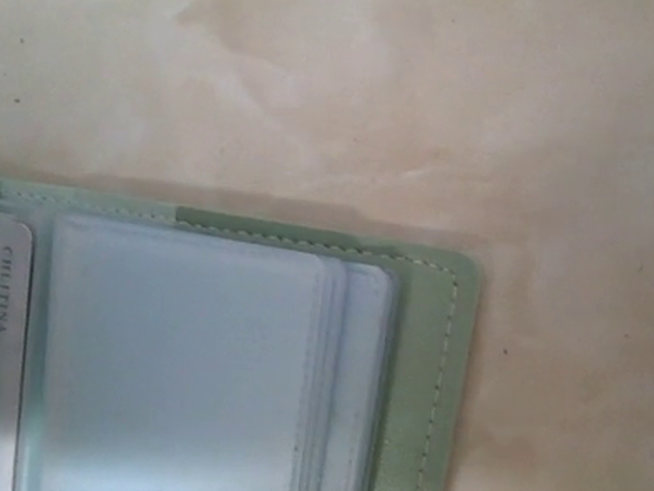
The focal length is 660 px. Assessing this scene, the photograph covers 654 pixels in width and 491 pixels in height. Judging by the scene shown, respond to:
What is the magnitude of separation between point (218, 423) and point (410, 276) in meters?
0.04

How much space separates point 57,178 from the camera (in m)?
0.14

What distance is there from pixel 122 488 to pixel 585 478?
0.09 metres

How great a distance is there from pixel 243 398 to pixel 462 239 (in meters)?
0.05

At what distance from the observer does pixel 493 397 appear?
10.8cm

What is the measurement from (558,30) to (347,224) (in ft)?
0.15

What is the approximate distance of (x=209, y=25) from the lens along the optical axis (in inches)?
5.07

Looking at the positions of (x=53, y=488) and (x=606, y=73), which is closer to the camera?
(x=606, y=73)

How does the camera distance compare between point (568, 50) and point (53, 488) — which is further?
point (53, 488)

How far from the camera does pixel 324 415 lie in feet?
0.37

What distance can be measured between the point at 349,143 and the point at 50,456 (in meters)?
0.09

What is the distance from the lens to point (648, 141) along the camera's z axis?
3.93 inches

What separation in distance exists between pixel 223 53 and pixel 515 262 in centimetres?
6.7

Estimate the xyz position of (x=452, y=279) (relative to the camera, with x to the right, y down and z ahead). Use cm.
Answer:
(2.1, 0.6, 11.1)

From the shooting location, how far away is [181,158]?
0.13 m

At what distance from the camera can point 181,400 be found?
0.12 metres

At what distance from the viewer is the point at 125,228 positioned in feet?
0.42

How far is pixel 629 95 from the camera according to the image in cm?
10.1

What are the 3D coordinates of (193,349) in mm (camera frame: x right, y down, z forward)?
(-25, 19, 122)

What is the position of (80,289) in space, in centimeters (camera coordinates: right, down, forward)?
(-4.8, 0.9, 13.1)
